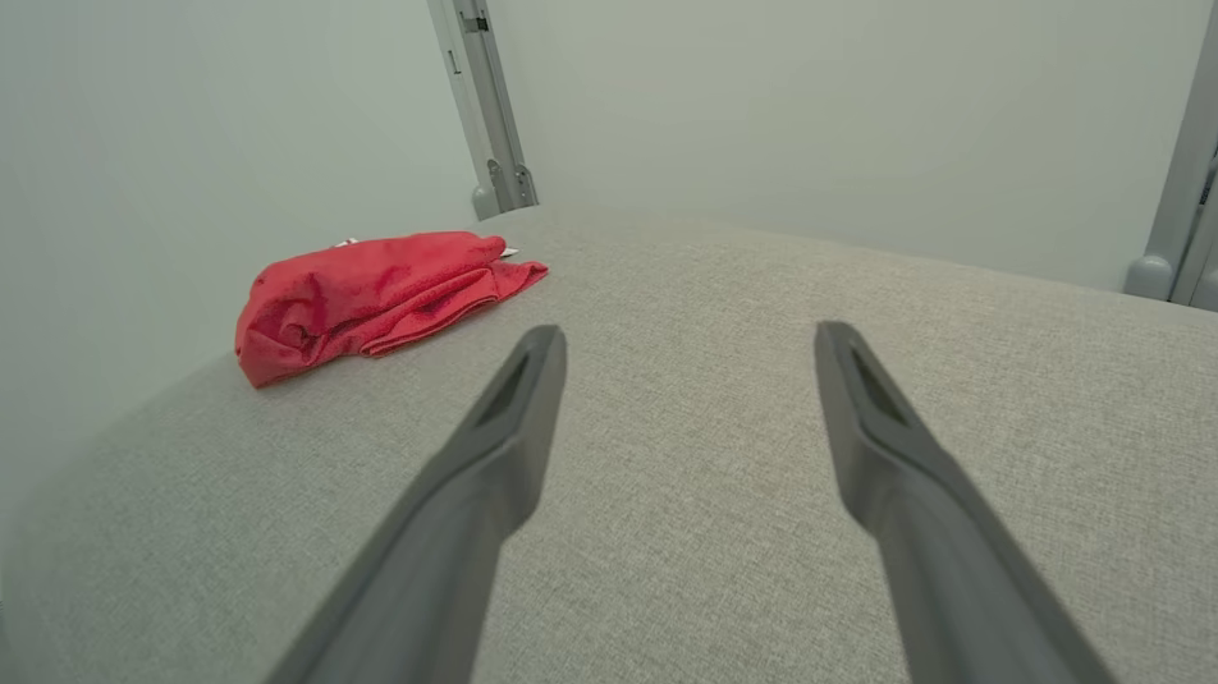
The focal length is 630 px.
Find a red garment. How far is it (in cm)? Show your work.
Pixel: (367, 295)
Edges: (237, 332), (504, 263)
Apparent span = sqrt((504 - 237)**2 + (332 - 263)**2) = 276 px
True span ~ 18.0 cm
Distance = focal length * true span / apparent span = 630 * 18.0 / 276 = 41.1 cm
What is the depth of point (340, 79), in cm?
84.4
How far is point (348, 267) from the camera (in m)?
0.42
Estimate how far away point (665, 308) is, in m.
0.42
